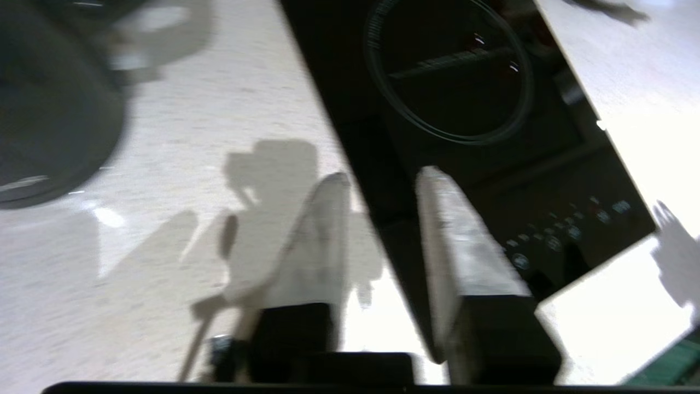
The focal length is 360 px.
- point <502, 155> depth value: 14.8 inches
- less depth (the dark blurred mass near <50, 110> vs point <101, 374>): The dark blurred mass near <50, 110>
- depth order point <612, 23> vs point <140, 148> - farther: Point <612, 23>
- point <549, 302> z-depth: 13.7 inches
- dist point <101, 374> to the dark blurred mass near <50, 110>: 6.6 inches
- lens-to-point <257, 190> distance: 11.7 inches
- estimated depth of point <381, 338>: 11.5 inches
